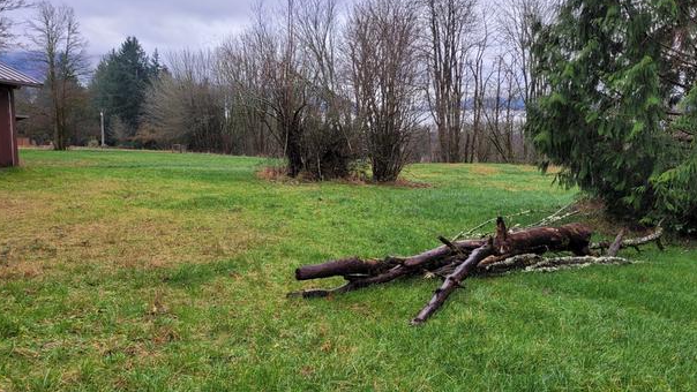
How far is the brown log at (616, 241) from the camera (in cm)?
577.0
